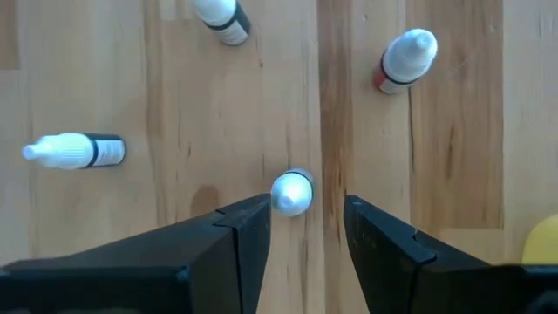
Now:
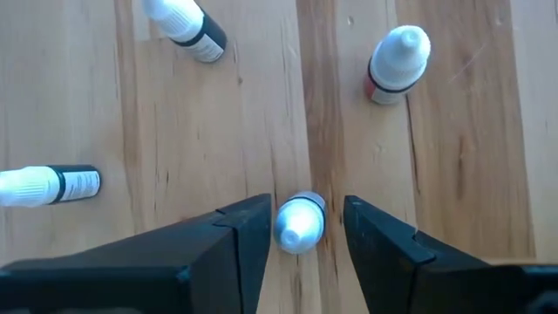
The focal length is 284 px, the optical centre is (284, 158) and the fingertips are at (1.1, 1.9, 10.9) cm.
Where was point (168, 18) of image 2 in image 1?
[208, 5]
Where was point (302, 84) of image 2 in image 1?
[318, 72]
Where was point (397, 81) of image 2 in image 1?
[405, 75]
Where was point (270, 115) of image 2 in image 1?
[288, 98]
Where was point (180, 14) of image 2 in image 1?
[219, 2]
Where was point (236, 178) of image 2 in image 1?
[253, 153]
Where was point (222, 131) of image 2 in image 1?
[242, 110]
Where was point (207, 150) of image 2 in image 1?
[227, 127]
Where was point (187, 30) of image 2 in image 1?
[222, 15]
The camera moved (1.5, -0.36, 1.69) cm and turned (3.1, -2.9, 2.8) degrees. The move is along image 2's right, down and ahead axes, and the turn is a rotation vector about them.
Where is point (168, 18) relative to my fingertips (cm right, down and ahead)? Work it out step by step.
Same point in image 1: (208, 5)
Lens distortion: small
Without the rotation = (208, 5) rotated by (-3.1, 2.9, -2.8) degrees = (218, 29)
Disparity in x = 218 − 168 = 50 px
Pixels from centre = 218 − 284 = -66 px
Depth = (focal length × move right − pixels from centre × move ahead) ÷ disparity = (284 × 1.5 − (-66) × 1.69) ÷ 50 = (426 − (-111.54)) ÷ 50 = 537.54 ÷ 50 = 10.8 cm
Right of the camera = (x − centre x) × depth ÷ focal length = (168 − 284) × 10.8 ÷ 284 = -4.4 cm
Down from the camera = (y − centre y) × depth ÷ focal length = (18 − 158) × 10.8 ÷ 284 = -5.3 cm
Offset = (right, down, depth) − fingertips = (-4.4, -5.3, 10.8) − (1.1, 1.9, 10.9) = (-5.5, -7.2, -0.1) cm
Between the fingers? no
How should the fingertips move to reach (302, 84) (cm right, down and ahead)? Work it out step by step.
Same point in image 1: (318, 72)
Lens distortion: small
Without the rotation = (318, 72) rotated by (-3.1, 2.9, -2.8) degrees = (328, 86)
Disparity in x = 328 − 302 = 26 px
Pixels from centre = 328 − 284 = 44 px
Depth = (focal length × move right − pixels from centre × move ahead) ÷ disparity = (284 × 1.5 − 44 × 1.69) ÷ 26 = (426 − 74.36) ÷ 26 = 351.64 ÷ 26 = 13.5 cm
Right of the camera = (x − centre x) × depth ÷ focal length = (302 − 284) × 13.5 ÷ 284 = 0.9 cm
Down from the camera = (y − centre y) × depth ÷ focal length = (84 − 158) × 13.5 ÷ 284 = -3.5 cm
Offset = (right, down, depth) − fingertips = (0.9, -3.5, 13.5) − (1.1, 1.9, 10.9) = (-0.2, -5.4, 2.6) cm
Between the fingers? no
